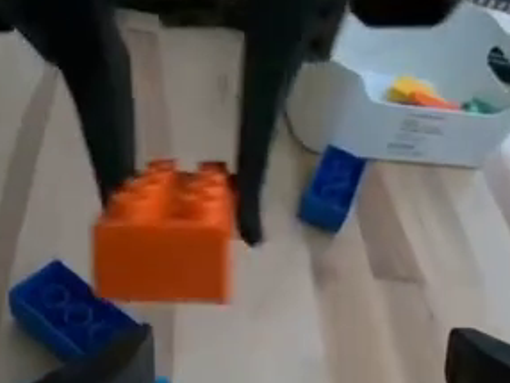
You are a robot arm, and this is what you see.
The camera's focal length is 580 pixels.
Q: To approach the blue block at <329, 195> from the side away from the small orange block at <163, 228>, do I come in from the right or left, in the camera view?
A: right
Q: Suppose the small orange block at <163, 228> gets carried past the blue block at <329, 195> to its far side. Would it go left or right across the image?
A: right
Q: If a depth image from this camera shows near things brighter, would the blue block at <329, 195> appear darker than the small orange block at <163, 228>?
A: yes
